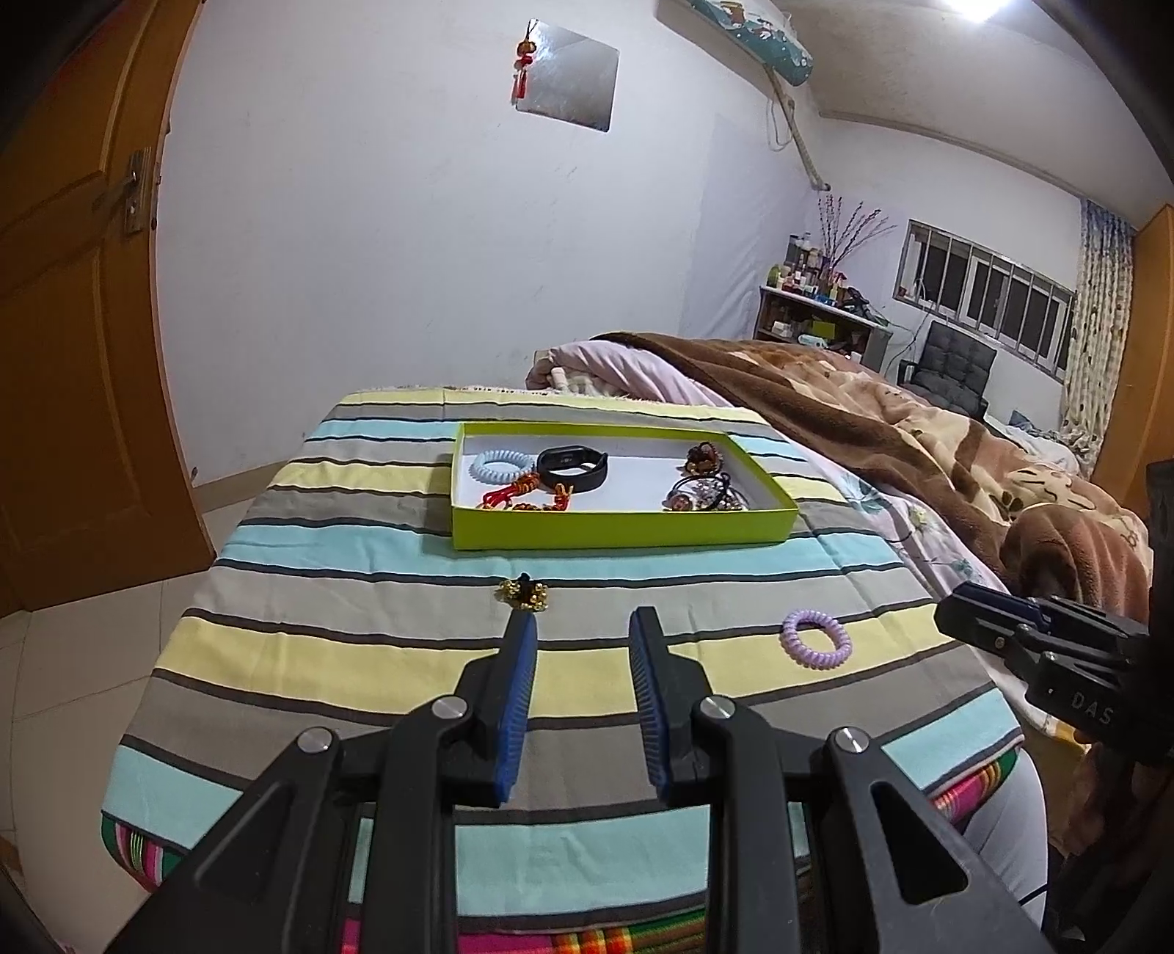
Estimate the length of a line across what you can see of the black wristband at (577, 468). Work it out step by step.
Physical size ≈ 6.4 cm
Opposite edges: (536, 463), (606, 473)
Size in pixels = √((606 − 536)² + (473 − 463)²) = 71 px
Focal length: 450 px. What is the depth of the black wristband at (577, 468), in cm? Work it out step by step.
Distance = focal length × physical size ÷ size in pixels = 450 × 6.4 ÷ 71 = 40.6 cm
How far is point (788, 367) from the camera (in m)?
1.05
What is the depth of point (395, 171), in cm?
94.9
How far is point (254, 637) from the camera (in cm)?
20.7
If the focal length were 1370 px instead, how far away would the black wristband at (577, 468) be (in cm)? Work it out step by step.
Distance = focal length × physical size ÷ size in pixels = 1370 × 6.4 ÷ 71 = 123.5 cm
